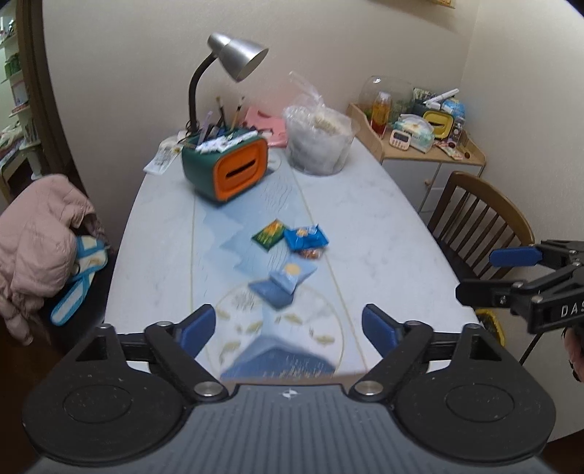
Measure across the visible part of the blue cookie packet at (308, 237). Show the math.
True size ~ 8.8 cm
Edge pixels: (285, 241), (325, 235)
Apparent size = sqrt((325 - 285)**2 + (241 - 235)**2) = 40 px
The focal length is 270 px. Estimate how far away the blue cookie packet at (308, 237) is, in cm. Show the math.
Distance = focal length * true size / apparent size = 270 * 8.8 / 40 = 59.4 cm
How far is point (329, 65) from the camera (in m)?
0.915
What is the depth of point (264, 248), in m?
0.602
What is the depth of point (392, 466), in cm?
3.5
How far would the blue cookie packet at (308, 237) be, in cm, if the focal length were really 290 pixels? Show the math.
Distance = focal length * true size / apparent size = 290 * 8.8 / 40 = 63.8 cm
